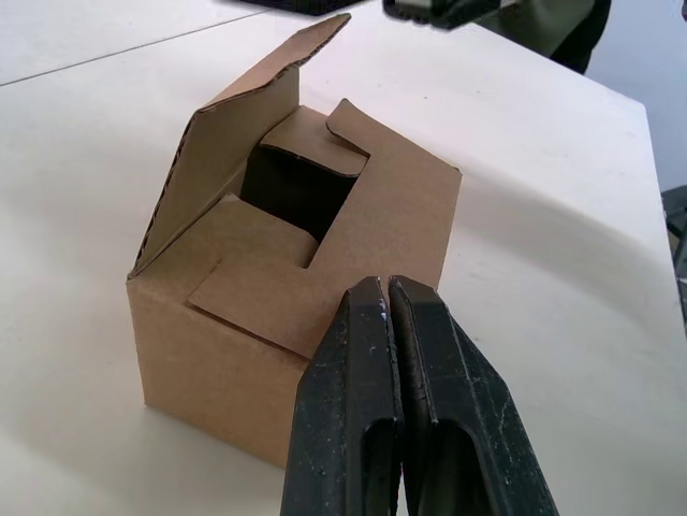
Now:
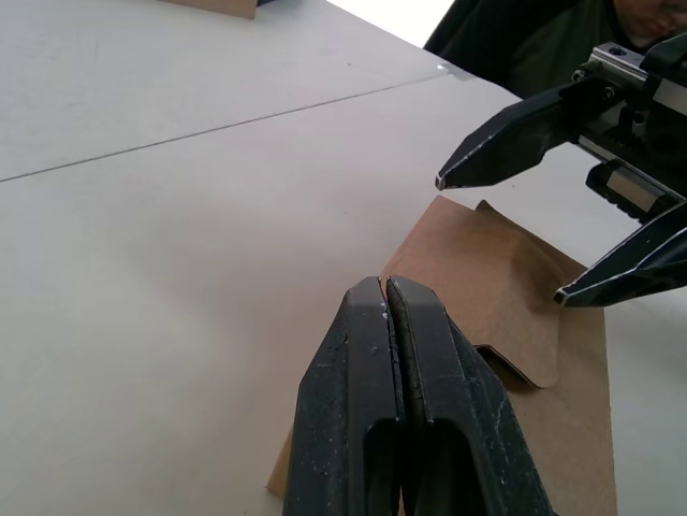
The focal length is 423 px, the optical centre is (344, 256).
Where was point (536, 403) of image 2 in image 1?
hidden
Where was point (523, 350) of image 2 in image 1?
hidden
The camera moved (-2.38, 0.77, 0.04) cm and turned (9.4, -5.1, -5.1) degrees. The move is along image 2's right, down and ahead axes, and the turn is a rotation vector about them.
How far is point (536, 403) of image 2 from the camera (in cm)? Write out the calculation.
Match in image 1: hidden, so can't triangulate
Estimated depth ≈ 10.8 cm
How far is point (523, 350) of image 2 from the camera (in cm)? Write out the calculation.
Match in image 1: hidden, so can't triangulate
Estimated depth ≈ 11.3 cm
